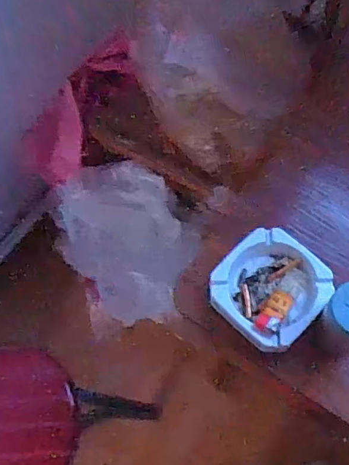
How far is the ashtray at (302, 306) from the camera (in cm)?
47.8
